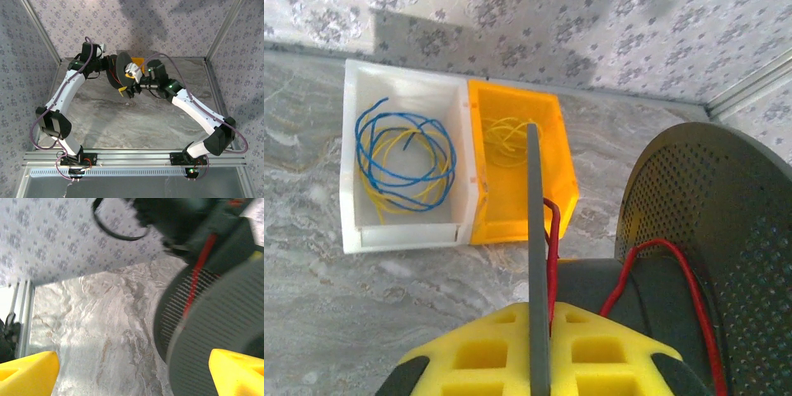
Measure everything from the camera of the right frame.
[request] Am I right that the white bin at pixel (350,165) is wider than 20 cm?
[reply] Nope.
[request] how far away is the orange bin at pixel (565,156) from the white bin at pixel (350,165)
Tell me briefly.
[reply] About 23.1 cm, straight-line.
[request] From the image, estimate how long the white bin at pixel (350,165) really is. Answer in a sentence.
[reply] I make the white bin at pixel (350,165) about 18.5 cm.
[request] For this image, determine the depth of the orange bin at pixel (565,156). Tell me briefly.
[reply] 39.6 cm or so.
